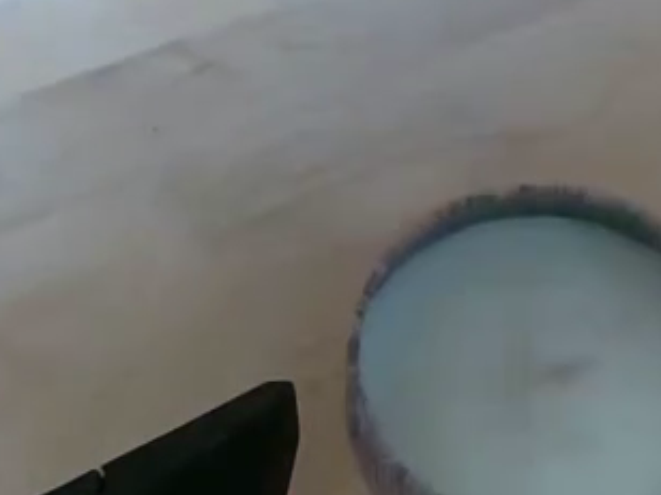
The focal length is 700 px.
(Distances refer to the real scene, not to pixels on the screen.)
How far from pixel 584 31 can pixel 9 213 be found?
15.3cm

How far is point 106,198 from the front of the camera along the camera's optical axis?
6.93 inches

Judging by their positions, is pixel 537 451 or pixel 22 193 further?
pixel 22 193

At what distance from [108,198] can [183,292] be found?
0.117 feet

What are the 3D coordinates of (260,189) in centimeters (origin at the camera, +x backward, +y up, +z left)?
(-17.0, 1.3, 1.5)

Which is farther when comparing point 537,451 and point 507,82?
point 507,82

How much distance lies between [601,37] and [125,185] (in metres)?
0.130

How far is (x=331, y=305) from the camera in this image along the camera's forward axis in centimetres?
14.7

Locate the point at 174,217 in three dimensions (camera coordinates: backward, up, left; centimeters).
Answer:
(-16.9, 0.7, 3.4)

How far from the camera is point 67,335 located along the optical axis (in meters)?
0.154

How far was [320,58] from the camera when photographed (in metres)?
0.196

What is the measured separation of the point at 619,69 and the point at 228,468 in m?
0.146

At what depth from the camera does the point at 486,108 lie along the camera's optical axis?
0.573 feet

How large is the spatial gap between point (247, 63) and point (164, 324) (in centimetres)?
8.3

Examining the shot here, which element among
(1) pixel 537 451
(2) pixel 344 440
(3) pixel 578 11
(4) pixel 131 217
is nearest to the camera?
(1) pixel 537 451

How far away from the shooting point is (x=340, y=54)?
0.643 ft

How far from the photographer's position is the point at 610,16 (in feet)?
0.623

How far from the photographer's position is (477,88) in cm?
18.0

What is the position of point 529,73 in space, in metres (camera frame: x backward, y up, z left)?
(-0.180, 0.046, -0.053)

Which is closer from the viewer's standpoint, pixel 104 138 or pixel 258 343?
pixel 258 343

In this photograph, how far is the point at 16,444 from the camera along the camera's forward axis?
141mm

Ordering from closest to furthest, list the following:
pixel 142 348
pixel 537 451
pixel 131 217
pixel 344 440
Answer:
pixel 537 451, pixel 344 440, pixel 142 348, pixel 131 217

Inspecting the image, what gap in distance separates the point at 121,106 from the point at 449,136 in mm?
86
